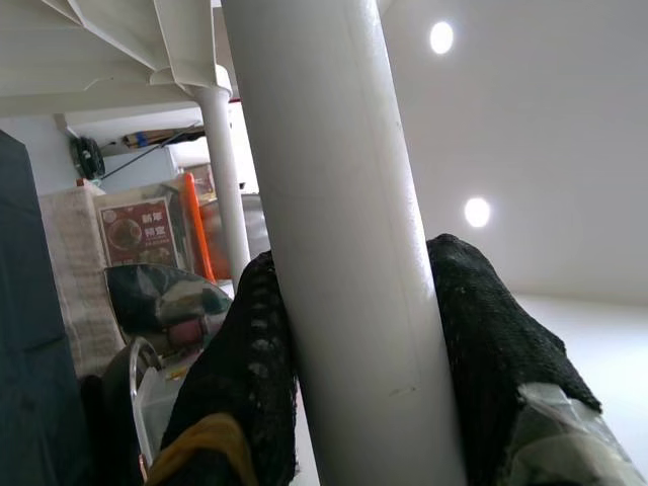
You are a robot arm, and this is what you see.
Depth reading at point (315, 252)? Give it in inches. A rough figure will do. Number only.
Answer:
3
whats closer to the camera point (154, 344) or point (309, 382)
Answer:
point (309, 382)
Find the distance between point (88, 188) and the camera. Give it in inches. A rough figure will do. Number only.
Answer:
41
I'd like the distance from the camera to point (131, 365). Give it in inches. A rough figure will do. Number only.
Answer:
32
At what distance from the camera does point (184, 245) appear? Give it in inches. A rough figure will do. Number only.
Answer:
43
I need to know if point (261, 371) is closer than 1 inch to the camera.
Answer:
nope
